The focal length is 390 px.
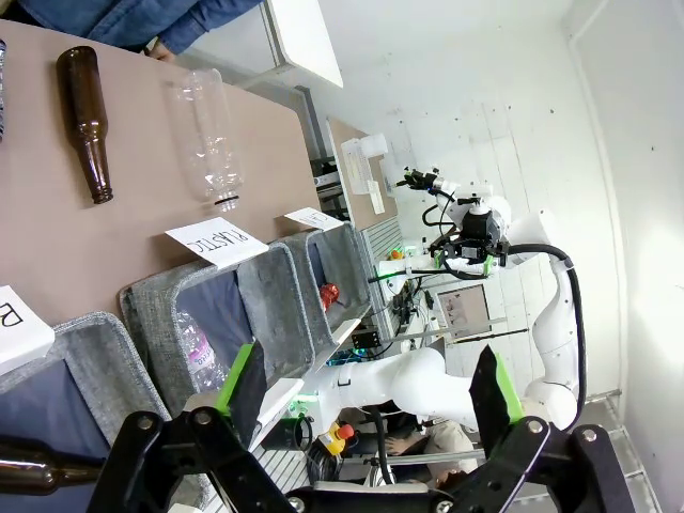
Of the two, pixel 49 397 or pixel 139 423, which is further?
pixel 49 397

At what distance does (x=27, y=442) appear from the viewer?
0.238m

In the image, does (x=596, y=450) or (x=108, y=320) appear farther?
(x=108, y=320)

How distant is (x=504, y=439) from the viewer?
0.087 m

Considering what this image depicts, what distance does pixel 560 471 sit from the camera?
0.082 m

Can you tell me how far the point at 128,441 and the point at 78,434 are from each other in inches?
12.39

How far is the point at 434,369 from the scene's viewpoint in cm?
82.2

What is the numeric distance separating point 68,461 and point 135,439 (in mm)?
307

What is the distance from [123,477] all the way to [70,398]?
1.029ft

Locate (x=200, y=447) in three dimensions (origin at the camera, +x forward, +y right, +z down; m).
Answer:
(0.087, -0.034, 0.046)

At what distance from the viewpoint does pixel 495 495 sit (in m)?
0.069

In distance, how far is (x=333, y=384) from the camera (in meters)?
0.882

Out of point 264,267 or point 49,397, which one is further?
point 264,267

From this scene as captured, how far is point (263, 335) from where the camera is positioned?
655 mm

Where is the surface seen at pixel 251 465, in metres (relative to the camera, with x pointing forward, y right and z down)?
(0.080, -0.019, 0.046)

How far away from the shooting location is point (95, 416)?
0.314 meters

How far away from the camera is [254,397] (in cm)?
12.9

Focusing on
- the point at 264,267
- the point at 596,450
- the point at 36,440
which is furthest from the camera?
the point at 264,267

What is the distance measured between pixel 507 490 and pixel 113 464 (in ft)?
0.298

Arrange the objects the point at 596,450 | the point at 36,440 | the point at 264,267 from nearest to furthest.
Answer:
the point at 596,450 → the point at 36,440 → the point at 264,267

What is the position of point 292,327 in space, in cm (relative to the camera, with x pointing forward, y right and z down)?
(67.7, -7.3, 11.1)

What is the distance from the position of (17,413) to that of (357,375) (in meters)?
0.731

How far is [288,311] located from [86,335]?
1.320ft
